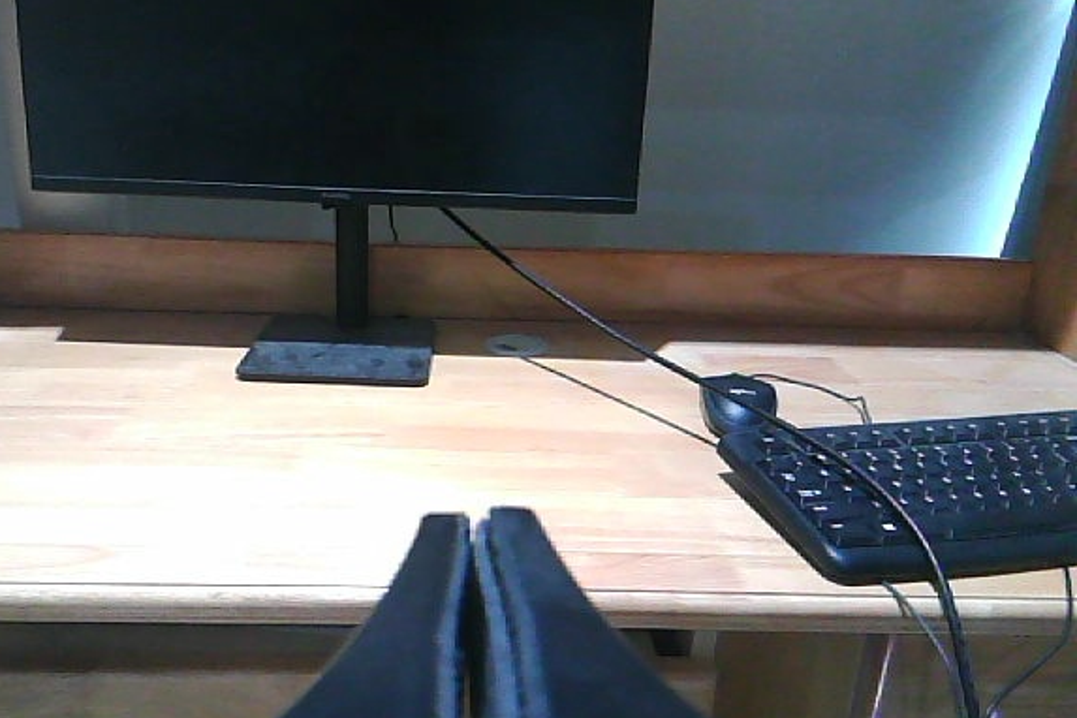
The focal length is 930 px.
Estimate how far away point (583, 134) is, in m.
0.852
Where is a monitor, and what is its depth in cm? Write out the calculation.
Pixel: (333, 59)
Opposite edges: (29, 155), (639, 155)
Apparent size = 639 - 29 = 610 px
Real size ≈ 53.7 cm
Distance from the camera = focal length × real size / apparent size = 930 × 53.7 / 610 = 81.9 cm
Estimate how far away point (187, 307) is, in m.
1.015
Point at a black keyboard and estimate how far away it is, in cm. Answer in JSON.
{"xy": [927, 487], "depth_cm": 61.9}
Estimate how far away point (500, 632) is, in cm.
8.9
